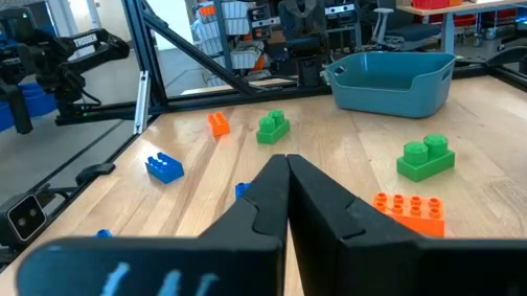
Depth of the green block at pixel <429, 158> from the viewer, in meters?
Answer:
0.397 meters.
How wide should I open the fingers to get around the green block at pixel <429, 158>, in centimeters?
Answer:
Around 4.2 centimeters, I'd say.
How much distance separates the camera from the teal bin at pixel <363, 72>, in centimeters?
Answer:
Depth: 69.4 centimeters.
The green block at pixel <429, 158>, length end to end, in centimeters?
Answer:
It measures roughly 6.2 centimeters.
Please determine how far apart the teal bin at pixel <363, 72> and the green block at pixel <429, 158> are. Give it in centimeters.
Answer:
Straight line: 32.6 centimeters.
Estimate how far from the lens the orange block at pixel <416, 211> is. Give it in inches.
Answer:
Roughly 12.3 inches from the viewpoint.
